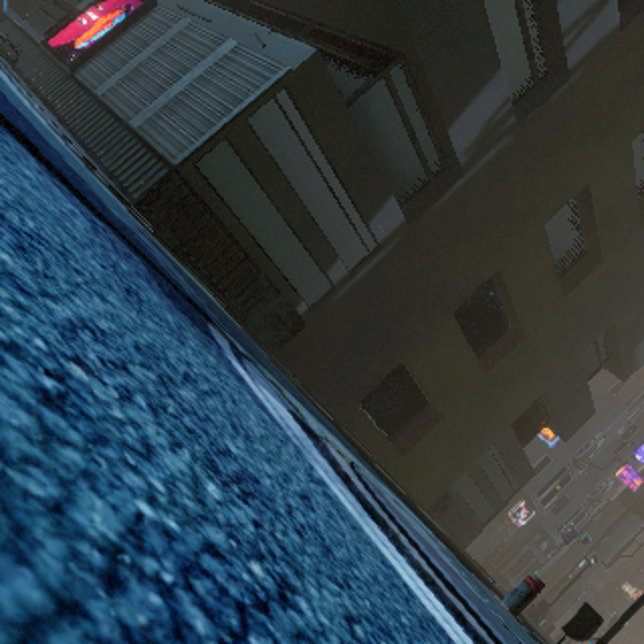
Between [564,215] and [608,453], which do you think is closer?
[564,215]

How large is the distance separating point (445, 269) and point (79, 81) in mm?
8023

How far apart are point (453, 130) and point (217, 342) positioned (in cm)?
928

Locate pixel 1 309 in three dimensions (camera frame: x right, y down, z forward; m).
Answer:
(-0.44, -0.02, 0.93)

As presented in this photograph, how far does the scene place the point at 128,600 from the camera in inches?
23.1

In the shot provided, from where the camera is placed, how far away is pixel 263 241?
10722 mm

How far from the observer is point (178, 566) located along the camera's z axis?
738 mm

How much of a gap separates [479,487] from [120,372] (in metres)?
20.1

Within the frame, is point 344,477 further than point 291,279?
No

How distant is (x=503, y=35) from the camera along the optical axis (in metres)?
11.8

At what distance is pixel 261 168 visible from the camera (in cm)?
993

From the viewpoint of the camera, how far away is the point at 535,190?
13827mm

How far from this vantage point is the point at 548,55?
12495 mm

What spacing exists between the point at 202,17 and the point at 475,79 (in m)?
5.02

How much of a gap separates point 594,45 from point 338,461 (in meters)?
11.9

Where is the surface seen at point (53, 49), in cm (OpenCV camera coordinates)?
(-562, -576, 1390)

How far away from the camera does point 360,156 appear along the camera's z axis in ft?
35.4

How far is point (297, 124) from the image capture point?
993cm

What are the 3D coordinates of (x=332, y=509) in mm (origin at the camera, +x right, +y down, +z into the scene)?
(39, 624, 2170)

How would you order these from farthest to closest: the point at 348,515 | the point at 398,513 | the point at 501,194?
1. the point at 501,194
2. the point at 398,513
3. the point at 348,515

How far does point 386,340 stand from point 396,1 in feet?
21.7

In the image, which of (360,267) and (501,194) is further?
(501,194)

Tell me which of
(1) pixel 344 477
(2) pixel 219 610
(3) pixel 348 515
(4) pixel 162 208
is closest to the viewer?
(2) pixel 219 610
